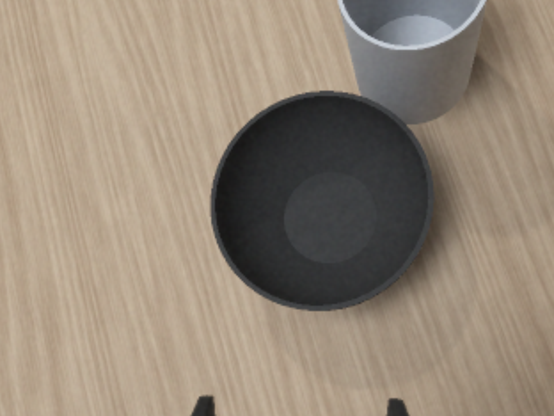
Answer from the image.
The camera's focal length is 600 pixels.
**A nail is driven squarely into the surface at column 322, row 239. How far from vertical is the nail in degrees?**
0°

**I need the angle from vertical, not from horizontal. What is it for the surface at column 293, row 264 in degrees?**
52°

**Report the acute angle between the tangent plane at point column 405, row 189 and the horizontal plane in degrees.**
51°

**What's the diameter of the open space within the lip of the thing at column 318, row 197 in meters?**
0.083 m

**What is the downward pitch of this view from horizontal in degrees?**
71°

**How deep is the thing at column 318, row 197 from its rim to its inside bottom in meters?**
0.032 m

